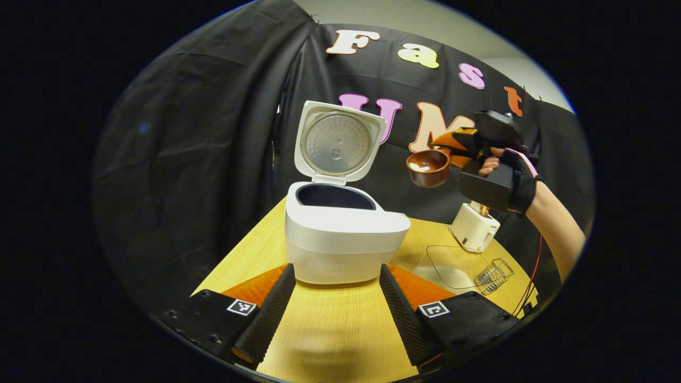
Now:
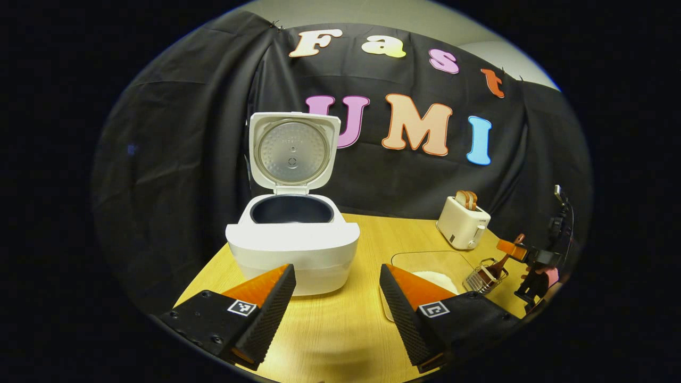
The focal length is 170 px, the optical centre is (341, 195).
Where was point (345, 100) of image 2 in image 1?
[378, 101]
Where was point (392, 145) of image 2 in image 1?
[418, 150]
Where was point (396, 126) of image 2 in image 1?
[423, 133]
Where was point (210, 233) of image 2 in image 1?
[230, 219]
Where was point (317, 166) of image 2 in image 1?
[358, 160]
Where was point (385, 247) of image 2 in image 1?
[408, 243]
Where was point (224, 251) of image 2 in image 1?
[252, 237]
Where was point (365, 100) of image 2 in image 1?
[397, 104]
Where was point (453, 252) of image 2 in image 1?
[465, 253]
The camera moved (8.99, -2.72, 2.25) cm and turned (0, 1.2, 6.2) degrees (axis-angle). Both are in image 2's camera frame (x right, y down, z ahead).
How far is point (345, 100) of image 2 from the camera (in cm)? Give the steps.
Match in image 1: (378, 101)
Lens distortion: too large to triangulate
Depth by eye ~ 63.3 cm
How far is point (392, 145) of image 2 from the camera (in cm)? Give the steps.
Match in image 1: (418, 150)
Lens distortion: too large to triangulate
Depth by eye ~ 67.4 cm
